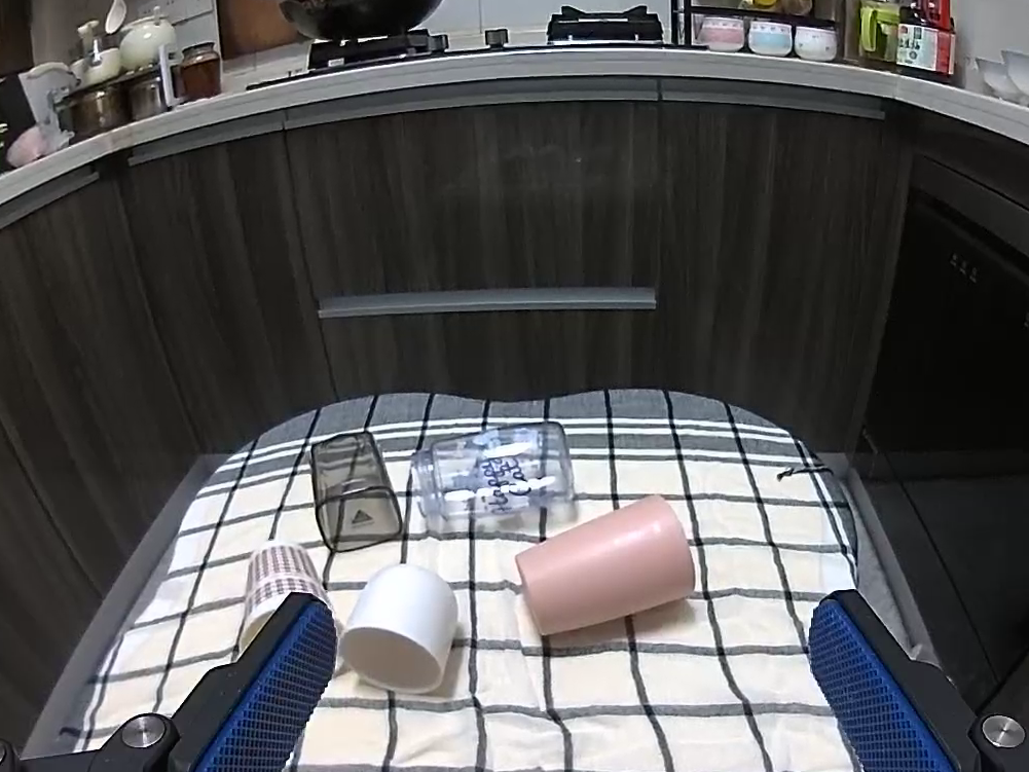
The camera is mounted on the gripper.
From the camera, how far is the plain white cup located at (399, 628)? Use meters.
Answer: 0.343 m
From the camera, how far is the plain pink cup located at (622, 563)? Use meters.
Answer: 0.391 m
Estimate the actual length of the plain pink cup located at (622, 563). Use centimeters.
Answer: 10.8 cm
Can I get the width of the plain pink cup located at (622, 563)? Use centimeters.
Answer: 6.5 cm
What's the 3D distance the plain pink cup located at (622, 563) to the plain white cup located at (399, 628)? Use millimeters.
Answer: 143 mm
